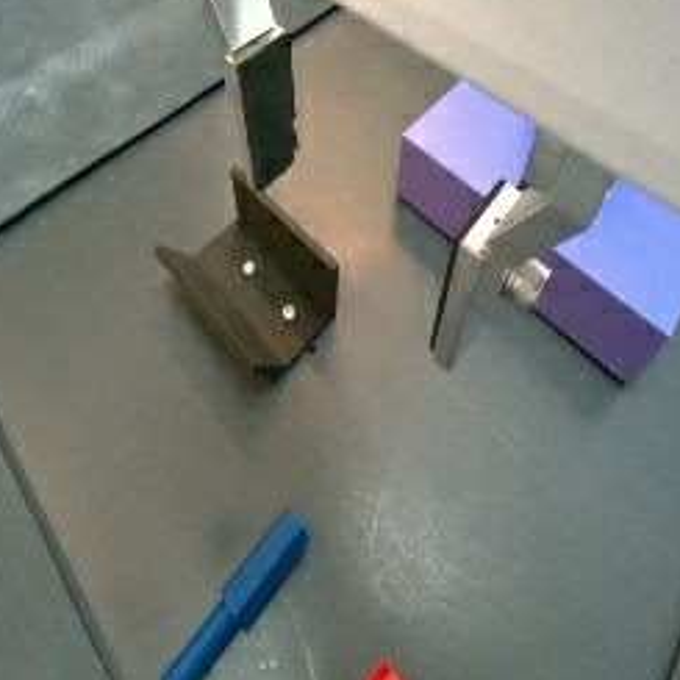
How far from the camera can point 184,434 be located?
311 millimetres

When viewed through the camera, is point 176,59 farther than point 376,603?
Yes

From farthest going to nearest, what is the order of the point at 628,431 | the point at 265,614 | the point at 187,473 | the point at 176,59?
the point at 176,59
the point at 628,431
the point at 187,473
the point at 265,614

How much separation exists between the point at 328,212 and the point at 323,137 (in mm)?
86

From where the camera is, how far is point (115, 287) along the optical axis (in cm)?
36.5

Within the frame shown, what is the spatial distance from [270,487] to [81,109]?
342 mm

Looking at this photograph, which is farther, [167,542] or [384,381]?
[384,381]

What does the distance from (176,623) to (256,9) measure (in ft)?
0.83

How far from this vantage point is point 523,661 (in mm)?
258

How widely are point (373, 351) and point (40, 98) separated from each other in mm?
361

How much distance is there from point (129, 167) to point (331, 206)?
210mm

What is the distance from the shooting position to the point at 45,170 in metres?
0.40

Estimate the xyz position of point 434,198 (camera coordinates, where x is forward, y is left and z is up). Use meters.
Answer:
(0.387, -0.084, 0.095)

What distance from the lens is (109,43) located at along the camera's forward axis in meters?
0.43

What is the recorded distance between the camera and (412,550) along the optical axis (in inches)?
11.12

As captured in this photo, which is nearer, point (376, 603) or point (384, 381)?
point (376, 603)

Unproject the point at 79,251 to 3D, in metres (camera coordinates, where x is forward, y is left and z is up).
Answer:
(0.381, 0.235, 0.060)

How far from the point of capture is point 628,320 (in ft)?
1.01

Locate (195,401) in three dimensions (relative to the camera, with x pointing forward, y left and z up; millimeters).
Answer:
(323, 109, -34)

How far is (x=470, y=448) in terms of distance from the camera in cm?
31.4

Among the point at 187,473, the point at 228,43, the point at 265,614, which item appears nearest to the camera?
the point at 228,43

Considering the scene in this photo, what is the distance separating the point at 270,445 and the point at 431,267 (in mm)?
183

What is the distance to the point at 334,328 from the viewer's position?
354mm
